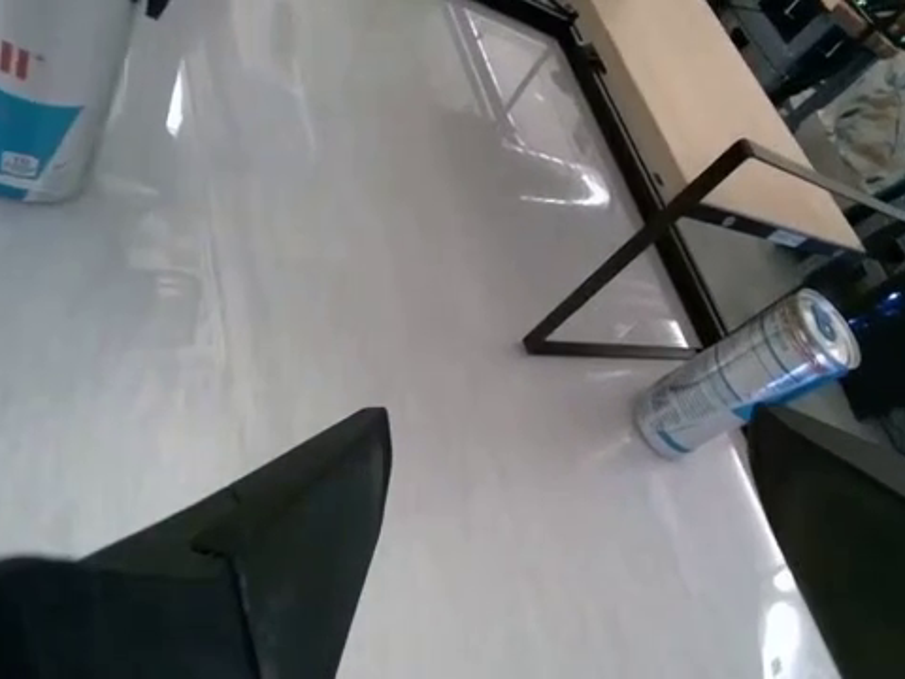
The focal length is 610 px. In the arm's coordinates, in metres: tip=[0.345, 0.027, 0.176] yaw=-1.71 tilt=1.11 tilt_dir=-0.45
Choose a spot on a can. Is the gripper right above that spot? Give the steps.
Can: at (790, 351)
Going straight down, the gripper lands at: (298, 634)
Error right in the picture ~ 0.206 m
Error up in the picture ~ 0.145 m
Picture right, in the arm's axes = (cos(yaw), sin(yaw)) = (cos(-1.71), sin(-1.71)) = (-0.139, -0.990)
Picture up, in the arm's axes = (-sin(yaw), cos(yaw)) = (0.990, -0.139)
Move = error right * picture right + error up * picture up = 0.206 * (-0.139, -0.990) + 0.145 * (0.990, -0.139) = (0.115, -0.224) m
Goal = tip + move = (0.345, 0.027) + (0.115, -0.224) = (0.460, -0.197) m
Distance to move = sqrt(0.115**2 + (-0.224)**2) = 0.252 m
Lined up (within 0.02 m)? 0.252 >= 0.02, so no
